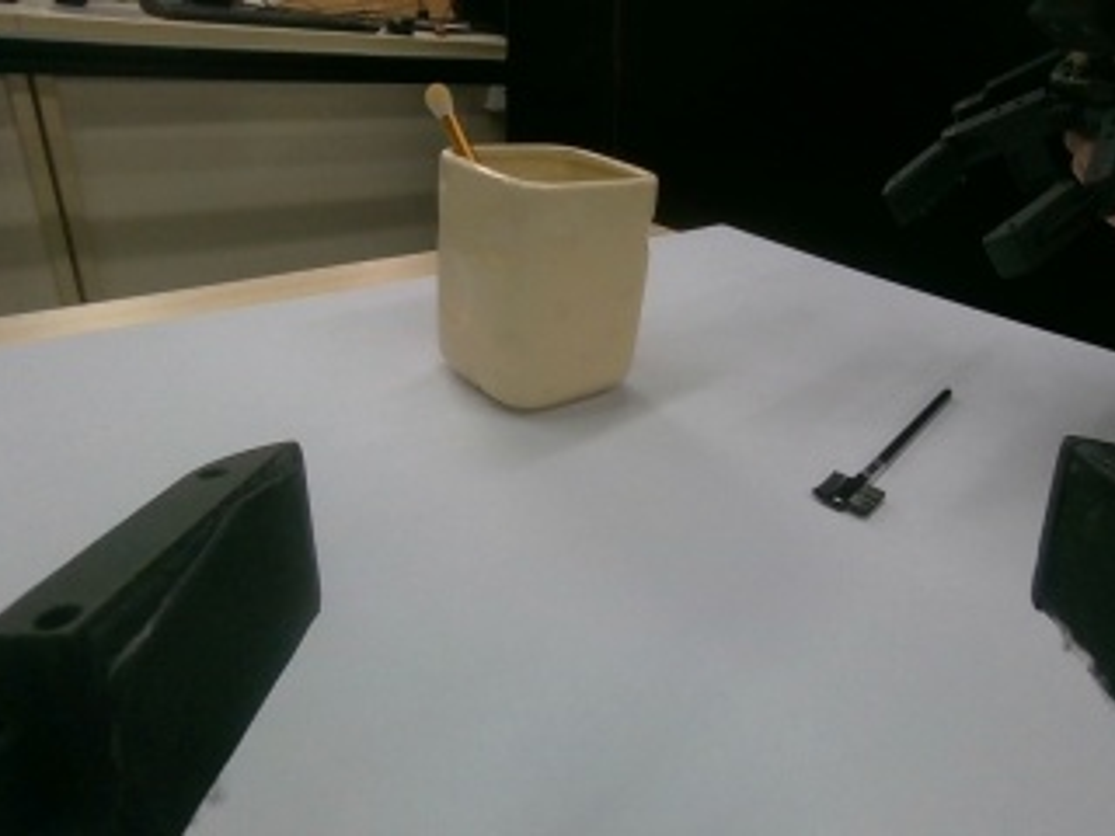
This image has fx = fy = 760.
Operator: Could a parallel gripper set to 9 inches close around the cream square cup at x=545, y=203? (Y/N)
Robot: Y.
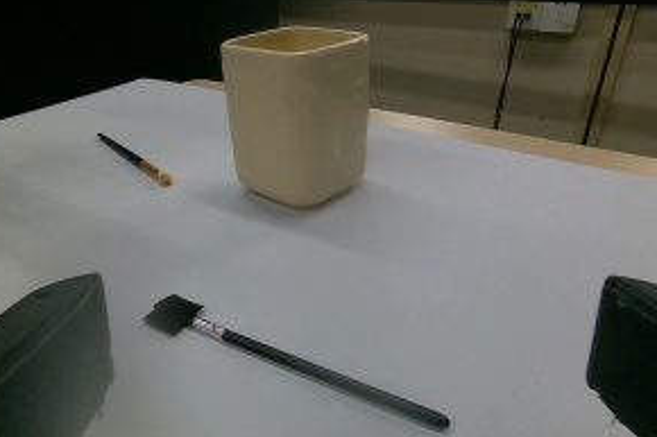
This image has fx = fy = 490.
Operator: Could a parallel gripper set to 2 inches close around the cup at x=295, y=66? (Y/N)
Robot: N.
